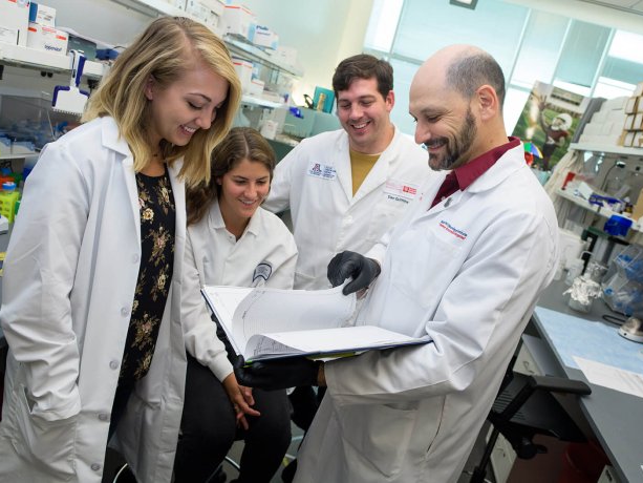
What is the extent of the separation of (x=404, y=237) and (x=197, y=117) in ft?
2.05

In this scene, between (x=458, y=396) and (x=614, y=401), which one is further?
(x=614, y=401)

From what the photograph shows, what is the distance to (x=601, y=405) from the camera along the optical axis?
5.03 ft

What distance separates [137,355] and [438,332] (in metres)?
0.82

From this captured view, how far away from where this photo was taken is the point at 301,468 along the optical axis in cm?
147

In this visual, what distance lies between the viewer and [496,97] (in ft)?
3.86

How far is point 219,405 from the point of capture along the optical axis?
1537 millimetres

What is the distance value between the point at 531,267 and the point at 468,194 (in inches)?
10.4

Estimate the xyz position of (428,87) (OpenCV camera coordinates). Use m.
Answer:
(0.27, -0.38, 1.19)

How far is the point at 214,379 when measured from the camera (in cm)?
159

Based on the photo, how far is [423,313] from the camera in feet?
3.81

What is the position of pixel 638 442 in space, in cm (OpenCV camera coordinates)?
(91, 58, 135)

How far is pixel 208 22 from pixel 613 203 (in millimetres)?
2657

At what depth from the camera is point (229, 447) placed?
61.0 inches

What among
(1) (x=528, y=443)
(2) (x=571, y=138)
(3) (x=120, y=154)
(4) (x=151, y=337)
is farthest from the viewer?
(2) (x=571, y=138)

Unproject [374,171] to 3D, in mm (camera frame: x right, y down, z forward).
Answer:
(228, -296, 2030)

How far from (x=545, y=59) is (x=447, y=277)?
6.35 metres

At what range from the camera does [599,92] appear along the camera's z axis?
20.6 ft

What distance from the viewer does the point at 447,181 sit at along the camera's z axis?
4.50 ft

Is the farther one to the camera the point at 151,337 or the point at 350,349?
the point at 151,337

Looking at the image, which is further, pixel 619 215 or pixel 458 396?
pixel 619 215

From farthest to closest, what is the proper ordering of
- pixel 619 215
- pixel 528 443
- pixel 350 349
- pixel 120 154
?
1. pixel 619 215
2. pixel 528 443
3. pixel 120 154
4. pixel 350 349

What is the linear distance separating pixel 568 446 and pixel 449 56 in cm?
171
